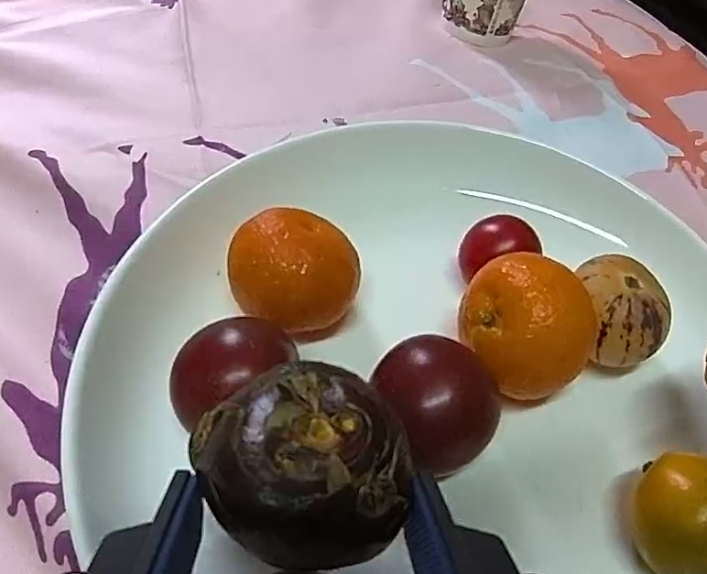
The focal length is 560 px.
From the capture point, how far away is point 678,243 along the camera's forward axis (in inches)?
8.44

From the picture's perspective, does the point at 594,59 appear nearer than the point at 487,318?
No

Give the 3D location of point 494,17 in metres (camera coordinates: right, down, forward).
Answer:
(0.099, -0.186, 0.350)

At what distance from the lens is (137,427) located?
0.15m

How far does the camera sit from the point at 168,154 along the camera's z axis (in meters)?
0.27

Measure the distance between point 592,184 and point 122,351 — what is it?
202mm

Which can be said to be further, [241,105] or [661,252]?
[241,105]

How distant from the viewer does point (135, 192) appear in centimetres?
24.6

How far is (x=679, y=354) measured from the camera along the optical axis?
0.659 feet

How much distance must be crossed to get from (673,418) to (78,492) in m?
0.20

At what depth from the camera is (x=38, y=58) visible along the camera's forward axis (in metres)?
0.33

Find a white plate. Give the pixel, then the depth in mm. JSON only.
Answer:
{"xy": [603, 180], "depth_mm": 231}

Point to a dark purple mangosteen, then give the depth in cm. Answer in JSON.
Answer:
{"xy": [301, 464], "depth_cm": 10.0}

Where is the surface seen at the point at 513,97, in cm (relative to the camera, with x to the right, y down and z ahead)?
(9.8, -11.6, 32.0)

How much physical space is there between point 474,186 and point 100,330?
164mm

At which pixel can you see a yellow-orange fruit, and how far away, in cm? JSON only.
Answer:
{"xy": [690, 514], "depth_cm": 13.0}

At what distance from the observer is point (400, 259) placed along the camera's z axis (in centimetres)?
22.1

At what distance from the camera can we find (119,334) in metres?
0.17

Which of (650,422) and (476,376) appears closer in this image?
(476,376)

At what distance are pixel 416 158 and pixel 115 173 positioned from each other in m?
0.14
